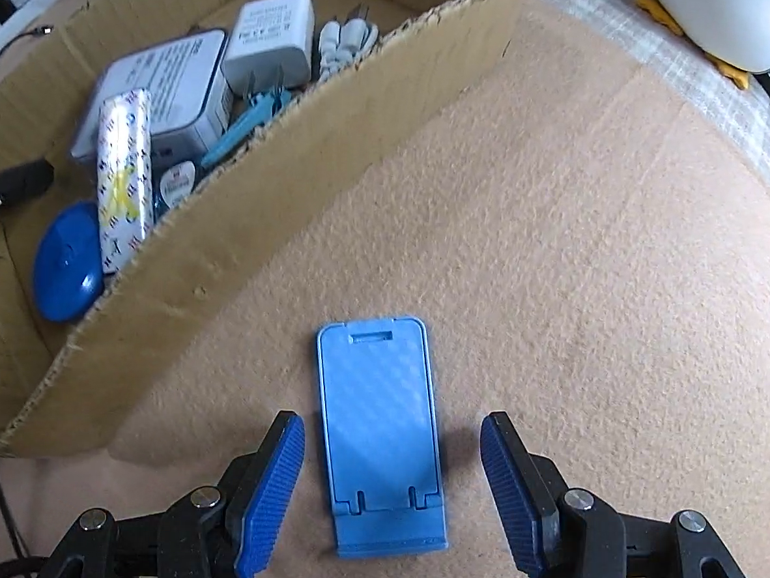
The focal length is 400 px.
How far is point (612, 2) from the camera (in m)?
0.187
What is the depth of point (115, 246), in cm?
11.3
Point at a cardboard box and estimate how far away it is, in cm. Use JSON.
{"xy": [285, 169], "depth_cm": 9.6}
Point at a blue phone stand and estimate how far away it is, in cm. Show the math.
Position in the image: (378, 436)
Edges: (322, 443), (438, 432)
Size in pixels = √((438 − 322)² + (443 − 432)²) = 117 px
Physical size ≈ 3.7 cm
Distance = focal length × physical size / size in pixels = 400 × 3.7 / 117 = 12.6 cm
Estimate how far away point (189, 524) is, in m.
0.064
